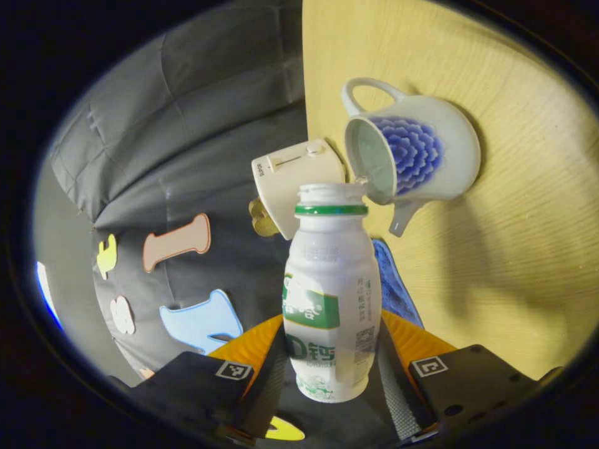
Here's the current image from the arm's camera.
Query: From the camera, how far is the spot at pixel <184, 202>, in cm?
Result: 66.3 cm
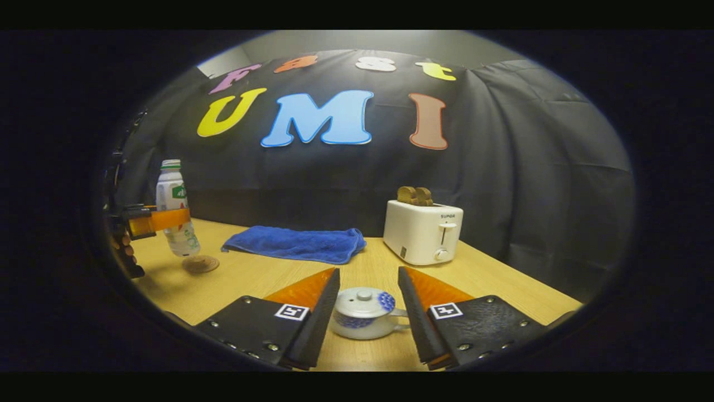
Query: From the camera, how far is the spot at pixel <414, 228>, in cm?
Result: 34.7 cm
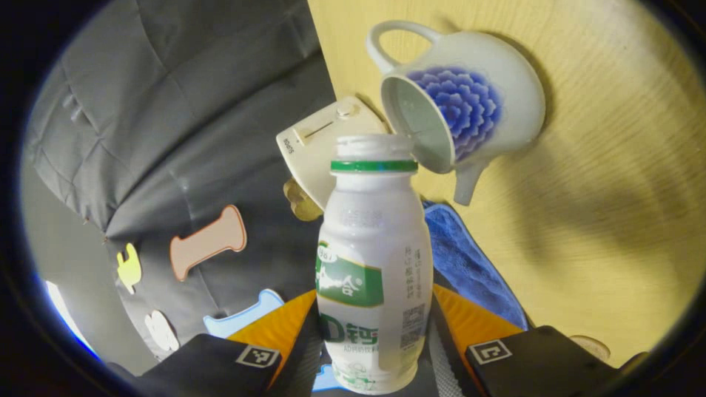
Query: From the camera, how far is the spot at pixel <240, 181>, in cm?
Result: 64.9 cm
